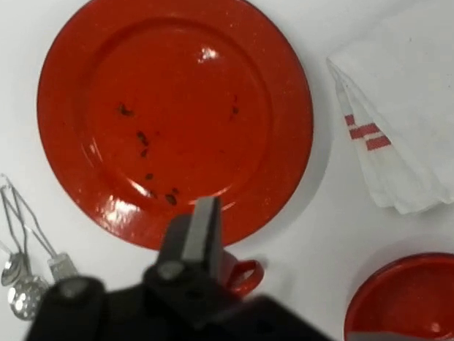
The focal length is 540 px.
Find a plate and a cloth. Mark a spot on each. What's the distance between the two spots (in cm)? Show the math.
Plate: pixel (184, 89), depth ~ 51.1 cm
Cloth: pixel (444, 89), depth ~ 49.2 cm
Difference across the image ~ 24.1 cm
Depth difference = 51.1 - 49.2 = 1.9 cm
Total distance = sqrt(difference across the image**2 + depth difference**2) = sqrt(24.1**2 + 1.9**2) = 24.2 cm
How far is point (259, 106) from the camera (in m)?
0.507
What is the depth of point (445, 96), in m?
0.493
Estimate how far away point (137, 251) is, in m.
0.581
